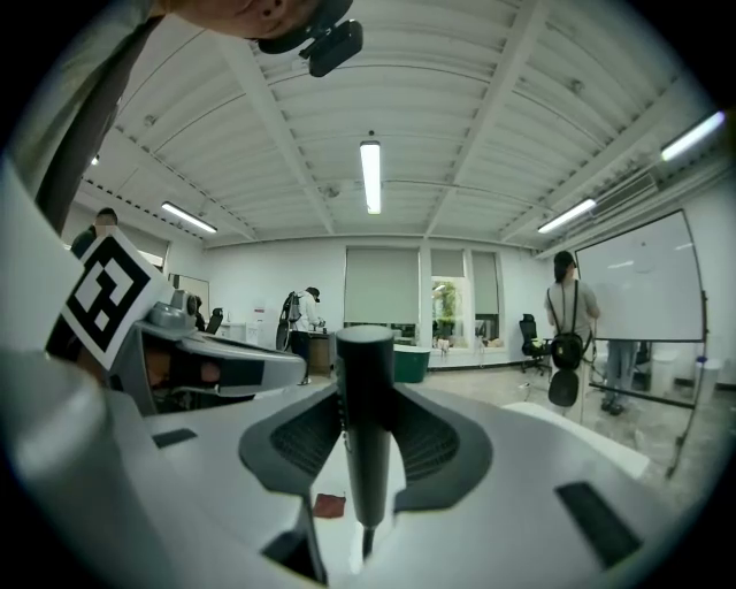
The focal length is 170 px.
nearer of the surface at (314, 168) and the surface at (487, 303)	the surface at (314, 168)
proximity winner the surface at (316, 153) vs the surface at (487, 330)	the surface at (316, 153)
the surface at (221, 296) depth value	3.43 meters
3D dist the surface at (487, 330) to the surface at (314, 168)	4.23 meters
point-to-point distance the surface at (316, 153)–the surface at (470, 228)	3.08 meters
